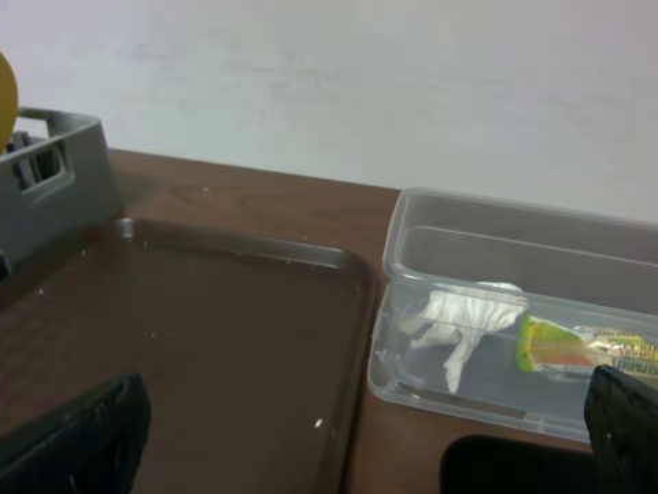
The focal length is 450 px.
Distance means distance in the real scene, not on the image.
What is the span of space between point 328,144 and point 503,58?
0.243 m

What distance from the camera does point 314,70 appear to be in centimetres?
56.5

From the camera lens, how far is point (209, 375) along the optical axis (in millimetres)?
315

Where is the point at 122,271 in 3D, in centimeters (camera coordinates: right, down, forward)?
(-18.7, 2.2, 41.6)

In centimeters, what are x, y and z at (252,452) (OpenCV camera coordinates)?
(-4.5, 12.1, 26.6)

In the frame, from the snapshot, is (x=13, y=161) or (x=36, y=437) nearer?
(x=36, y=437)

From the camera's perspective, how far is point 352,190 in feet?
1.981

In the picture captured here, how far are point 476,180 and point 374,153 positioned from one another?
0.459 feet

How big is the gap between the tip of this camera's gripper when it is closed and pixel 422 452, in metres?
0.203

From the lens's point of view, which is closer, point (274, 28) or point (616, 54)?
point (616, 54)

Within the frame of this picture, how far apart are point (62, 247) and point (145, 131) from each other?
0.289m

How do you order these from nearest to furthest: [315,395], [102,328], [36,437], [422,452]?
[36,437], [422,452], [315,395], [102,328]

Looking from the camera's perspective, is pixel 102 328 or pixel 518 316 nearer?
pixel 518 316

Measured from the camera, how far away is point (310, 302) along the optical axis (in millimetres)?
389

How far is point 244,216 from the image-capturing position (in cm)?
52.7

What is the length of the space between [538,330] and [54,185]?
1.414ft

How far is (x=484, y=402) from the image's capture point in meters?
0.293

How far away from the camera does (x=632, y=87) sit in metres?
0.485

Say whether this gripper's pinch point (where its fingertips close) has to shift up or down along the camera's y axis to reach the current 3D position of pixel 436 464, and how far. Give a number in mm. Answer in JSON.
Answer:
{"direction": "down", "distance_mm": 96}

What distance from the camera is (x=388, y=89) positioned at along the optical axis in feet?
1.816

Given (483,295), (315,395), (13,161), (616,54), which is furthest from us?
(616,54)

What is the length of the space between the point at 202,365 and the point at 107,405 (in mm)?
251

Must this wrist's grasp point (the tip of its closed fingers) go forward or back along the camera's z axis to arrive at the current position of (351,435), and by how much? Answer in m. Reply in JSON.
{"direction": "forward", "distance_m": 0.183}

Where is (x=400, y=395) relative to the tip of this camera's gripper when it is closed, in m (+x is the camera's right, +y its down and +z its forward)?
(0.043, 0.067, 0.205)

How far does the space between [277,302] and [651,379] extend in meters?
0.275

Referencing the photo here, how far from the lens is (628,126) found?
505 millimetres

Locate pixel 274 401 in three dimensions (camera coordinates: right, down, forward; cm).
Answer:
(-3.5, 10.2, 29.8)
